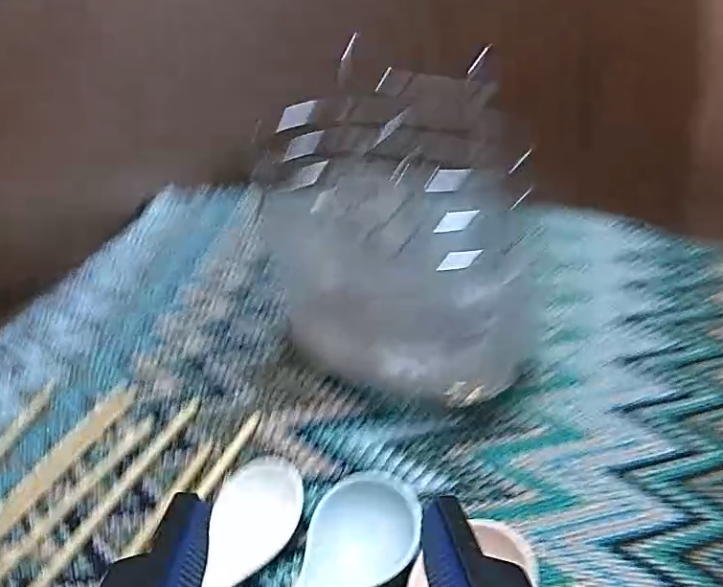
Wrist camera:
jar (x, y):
(398, 272)
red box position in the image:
not in view
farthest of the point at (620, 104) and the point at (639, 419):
point at (620, 104)
